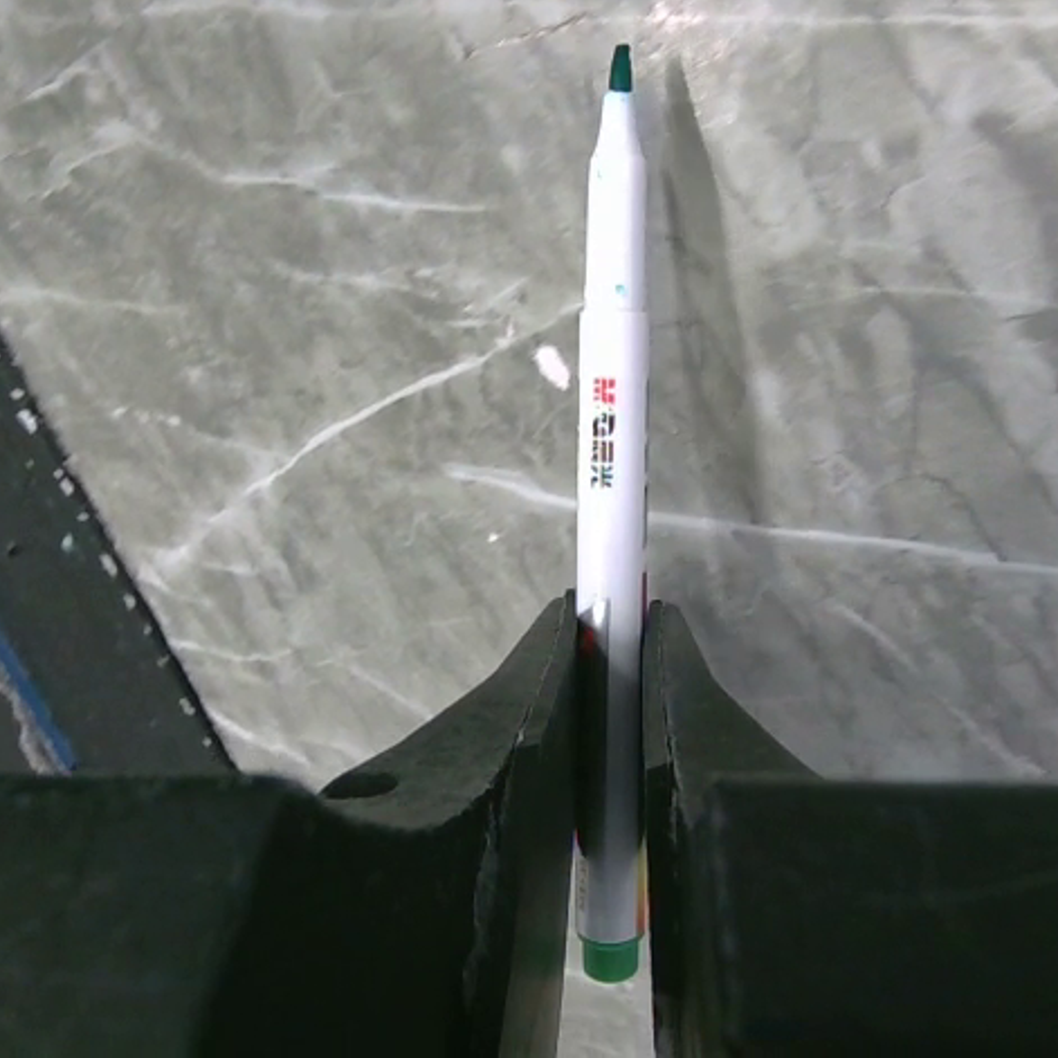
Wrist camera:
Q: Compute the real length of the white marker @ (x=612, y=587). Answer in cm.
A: 13.5 cm
